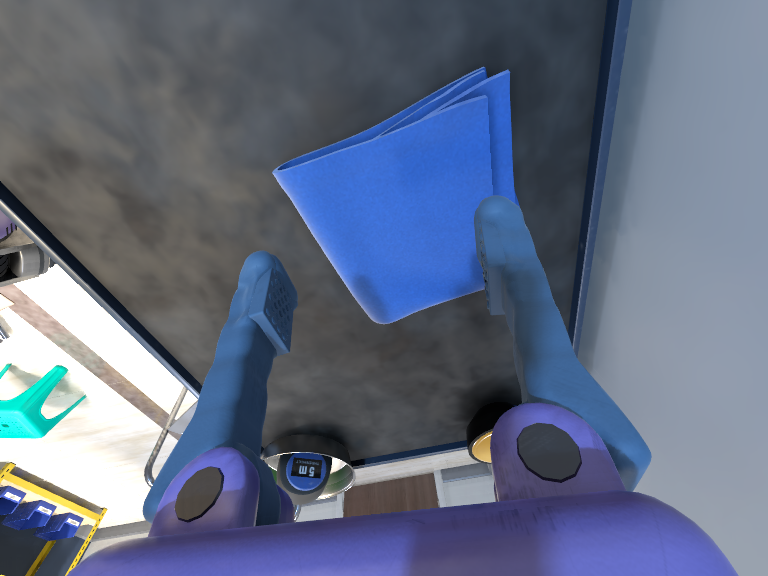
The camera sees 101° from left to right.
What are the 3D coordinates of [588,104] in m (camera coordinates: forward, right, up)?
(0.228, 0.148, 0.132)

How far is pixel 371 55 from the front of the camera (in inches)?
8.08

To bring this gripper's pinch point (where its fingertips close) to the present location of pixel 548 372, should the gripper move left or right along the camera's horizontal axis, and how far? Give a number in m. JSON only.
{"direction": "right", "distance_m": 0.036}

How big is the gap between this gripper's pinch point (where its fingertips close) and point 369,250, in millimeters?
132

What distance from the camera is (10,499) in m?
2.22

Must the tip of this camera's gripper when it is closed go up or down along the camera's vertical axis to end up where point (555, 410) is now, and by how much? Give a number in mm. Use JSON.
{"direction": "down", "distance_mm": 36}

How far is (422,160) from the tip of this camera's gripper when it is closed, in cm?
12.3

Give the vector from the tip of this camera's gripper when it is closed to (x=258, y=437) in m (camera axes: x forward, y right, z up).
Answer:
(-0.049, -0.032, -0.055)

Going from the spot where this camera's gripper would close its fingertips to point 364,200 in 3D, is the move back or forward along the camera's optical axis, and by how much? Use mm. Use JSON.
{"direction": "forward", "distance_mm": 106}

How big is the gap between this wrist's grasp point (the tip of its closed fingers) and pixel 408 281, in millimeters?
152

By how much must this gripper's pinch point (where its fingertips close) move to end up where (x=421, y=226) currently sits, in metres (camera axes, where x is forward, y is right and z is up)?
(0.121, 0.033, 0.036)

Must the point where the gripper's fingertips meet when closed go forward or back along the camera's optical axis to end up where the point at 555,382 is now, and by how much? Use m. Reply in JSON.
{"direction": "back", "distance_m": 0.072}

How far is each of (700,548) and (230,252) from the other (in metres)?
0.31

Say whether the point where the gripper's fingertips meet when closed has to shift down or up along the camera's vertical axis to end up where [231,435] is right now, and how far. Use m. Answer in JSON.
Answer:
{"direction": "down", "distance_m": 0.049}

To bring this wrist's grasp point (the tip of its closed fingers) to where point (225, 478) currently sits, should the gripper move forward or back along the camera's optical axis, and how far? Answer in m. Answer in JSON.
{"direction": "back", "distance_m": 0.073}

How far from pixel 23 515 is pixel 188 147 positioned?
145.32 inches

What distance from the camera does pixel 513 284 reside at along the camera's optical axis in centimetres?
8.8

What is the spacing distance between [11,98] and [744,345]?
0.52 m

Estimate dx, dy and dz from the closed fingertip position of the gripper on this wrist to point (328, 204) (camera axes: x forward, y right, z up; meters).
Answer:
(0.100, -0.039, 0.048)

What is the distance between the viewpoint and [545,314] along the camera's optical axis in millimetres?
76
